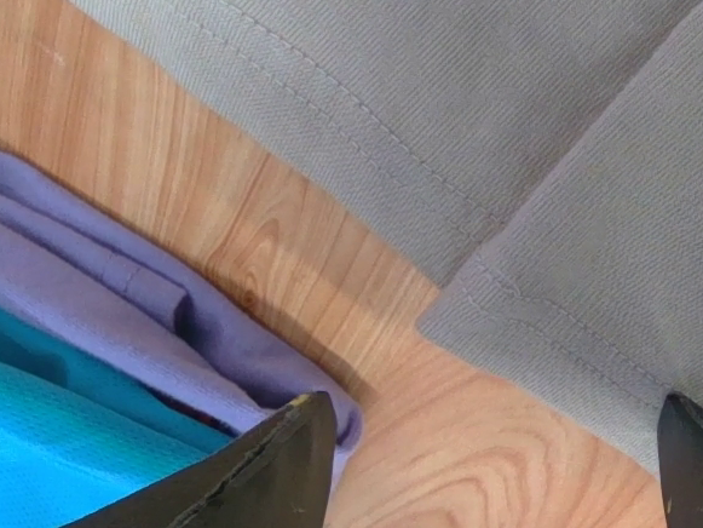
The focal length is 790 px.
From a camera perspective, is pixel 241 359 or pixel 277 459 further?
pixel 241 359

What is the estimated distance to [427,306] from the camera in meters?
0.160

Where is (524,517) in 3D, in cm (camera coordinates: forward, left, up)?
(18.7, -4.3, -6.3)

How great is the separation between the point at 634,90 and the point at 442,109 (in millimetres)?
33

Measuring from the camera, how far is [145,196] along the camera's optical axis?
0.627 ft

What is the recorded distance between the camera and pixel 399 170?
5.68 inches

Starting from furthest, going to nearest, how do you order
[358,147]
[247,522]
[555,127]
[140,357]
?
[140,357], [358,147], [555,127], [247,522]

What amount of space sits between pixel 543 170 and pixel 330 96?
4.1 cm

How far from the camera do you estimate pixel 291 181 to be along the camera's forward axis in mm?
164

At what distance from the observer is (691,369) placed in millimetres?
129

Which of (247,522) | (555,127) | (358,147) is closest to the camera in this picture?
(247,522)

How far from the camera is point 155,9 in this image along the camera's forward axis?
15.5 centimetres

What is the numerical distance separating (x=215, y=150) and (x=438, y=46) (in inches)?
2.37

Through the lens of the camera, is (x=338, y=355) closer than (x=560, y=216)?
No

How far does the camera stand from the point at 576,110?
12.0cm

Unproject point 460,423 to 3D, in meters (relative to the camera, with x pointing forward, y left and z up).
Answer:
(0.180, -0.025, -0.037)

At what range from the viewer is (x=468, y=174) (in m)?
0.137

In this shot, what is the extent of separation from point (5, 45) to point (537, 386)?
133mm

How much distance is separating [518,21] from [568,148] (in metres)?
0.021

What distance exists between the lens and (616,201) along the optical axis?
0.404ft

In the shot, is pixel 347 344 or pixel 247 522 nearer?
pixel 247 522

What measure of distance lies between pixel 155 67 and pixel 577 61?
87 mm

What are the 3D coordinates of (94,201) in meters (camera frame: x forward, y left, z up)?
(0.201, 0.059, 0.014)
